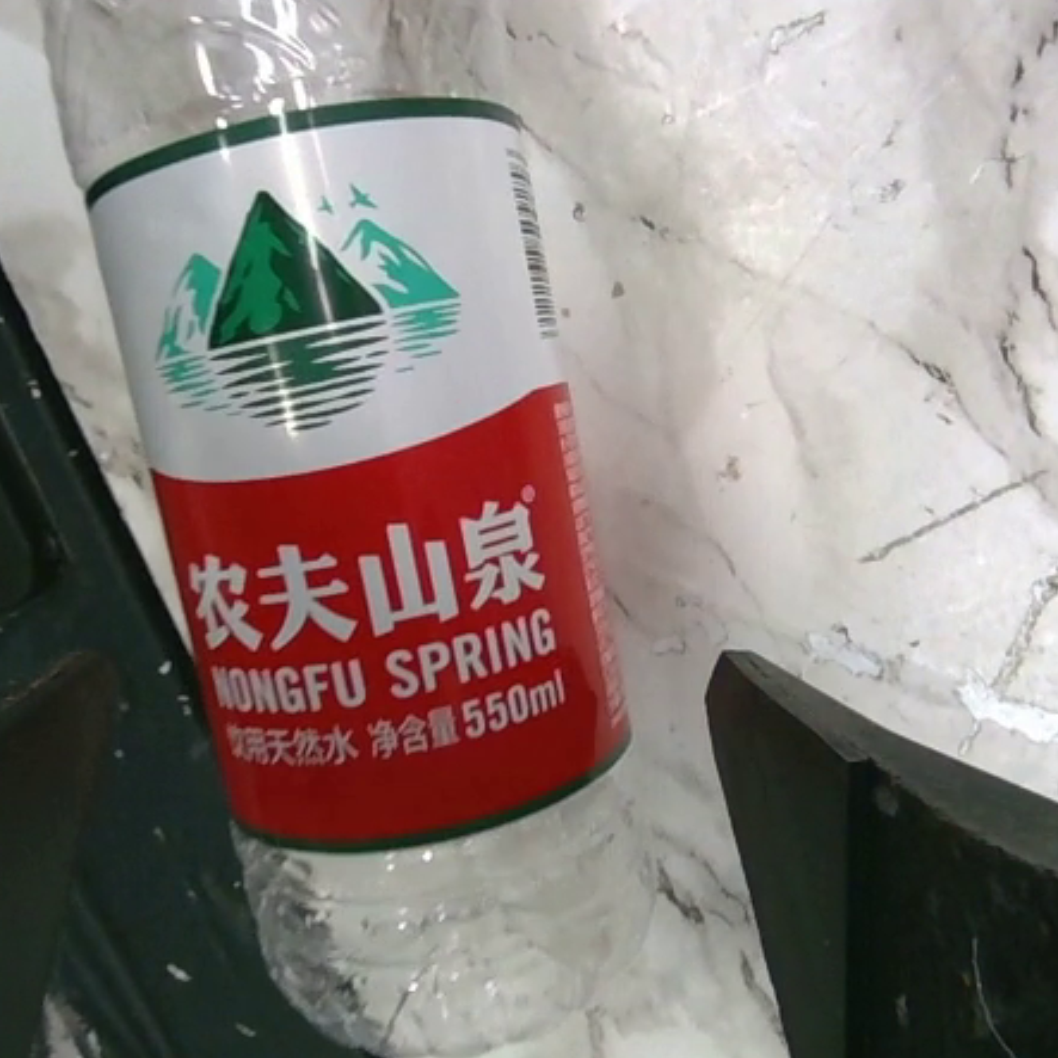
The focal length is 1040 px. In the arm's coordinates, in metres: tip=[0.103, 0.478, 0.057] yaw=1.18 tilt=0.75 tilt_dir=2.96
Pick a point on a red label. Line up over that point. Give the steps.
Red label: pixel (388, 574)
Spot straight below the gripper: (402, 672)
Gap right in the picture ≈ 0.002 m
Gap up in the picture ≈ 0.018 m
Picture right, in the arm's axes = (cos(yaw), sin(yaw)) = (cos(1.18), sin(1.18)) = (0.381, 0.925)
Picture up, in the arm's axes = (-sin(yaw), cos(yaw)) = (-0.925, 0.381)
Move = gap right * picture right + gap up * picture up = 0.002 * (0.381, 0.925) + 0.018 * (-0.925, 0.381) = (-0.016, 0.009) m
Goal = tip + move = (0.103, 0.478) + (-0.016, 0.009) = (0.087, 0.487) m
Length of the move = sqrt((-0.016)^2 + 0.009^2) = 0.018 m
Lined up to begin with (within 0.02 m)? 0.018 < 0.02, so yes
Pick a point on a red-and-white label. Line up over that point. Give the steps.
Red-and-white label: pixel (318, 240)
Spot straight below the gripper: (402, 672)
Gap right in the picture ≈ -0.004 m
Gap up in the picture ≈ 0.058 m
Picture right, in the arm's axes = (cos(yaw), sin(yaw)) = (cos(1.18), sin(1.18)) = (0.381, 0.925)
Picture up, in the arm's axes = (-sin(yaw), cos(yaw)) = (-0.925, 0.381)
Move = gap right * picture right + gap up * picture up = -0.004 * (0.381, 0.925) + 0.058 * (-0.925, 0.381) = (-0.055, 0.018) m
Goal = tip + move = (0.103, 0.478) + (-0.055, 0.018) = (0.048, 0.496) m
Length of the move = sqrt((-0.055)^2 + 0.018^2) = 0.058 m
Lined up to begin with (within 0.02 m)? 0.058 >= 0.02, so no
